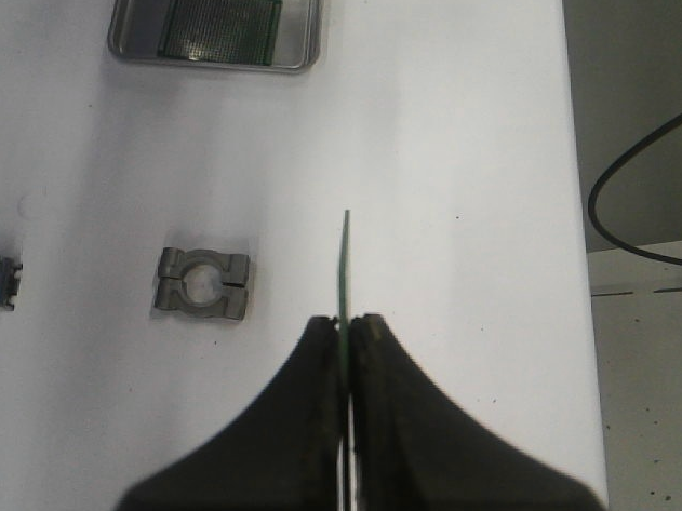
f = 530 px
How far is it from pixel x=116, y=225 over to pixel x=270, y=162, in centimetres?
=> 10.5
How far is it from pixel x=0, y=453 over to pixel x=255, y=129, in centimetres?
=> 24.1
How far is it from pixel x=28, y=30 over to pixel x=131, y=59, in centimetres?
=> 8.0
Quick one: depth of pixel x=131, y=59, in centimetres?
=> 35.9
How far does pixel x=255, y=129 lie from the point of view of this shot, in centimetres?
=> 35.6
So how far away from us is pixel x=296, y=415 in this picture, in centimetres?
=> 7.9
